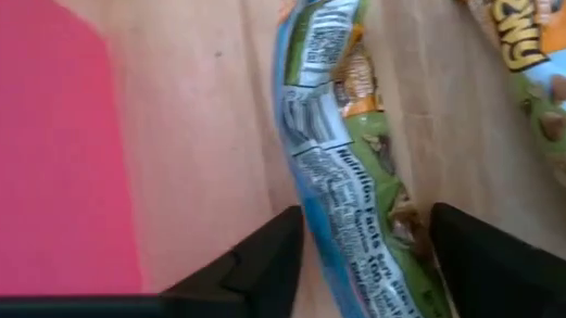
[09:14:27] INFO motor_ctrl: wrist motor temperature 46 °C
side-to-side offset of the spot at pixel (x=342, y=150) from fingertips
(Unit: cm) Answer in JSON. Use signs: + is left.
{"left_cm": 0.8}
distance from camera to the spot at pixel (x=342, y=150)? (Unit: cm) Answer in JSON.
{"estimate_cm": 8.1}
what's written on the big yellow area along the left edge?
that area is pink, and it's blank
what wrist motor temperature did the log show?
the log showed a wrist motor temperature of 46 °C.
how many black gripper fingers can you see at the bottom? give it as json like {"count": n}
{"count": 2}
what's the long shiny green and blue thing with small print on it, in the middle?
a packaged snack bar, by the look of it
